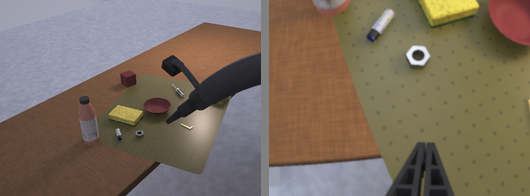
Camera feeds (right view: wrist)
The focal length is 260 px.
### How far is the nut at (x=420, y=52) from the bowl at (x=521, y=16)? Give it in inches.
6.7 in

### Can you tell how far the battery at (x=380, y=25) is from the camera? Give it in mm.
335 mm

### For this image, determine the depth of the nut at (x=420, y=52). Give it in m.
0.328 m

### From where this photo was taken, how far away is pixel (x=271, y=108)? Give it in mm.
318 mm

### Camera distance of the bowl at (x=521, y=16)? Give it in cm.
34.8 cm

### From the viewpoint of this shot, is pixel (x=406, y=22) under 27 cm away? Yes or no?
no

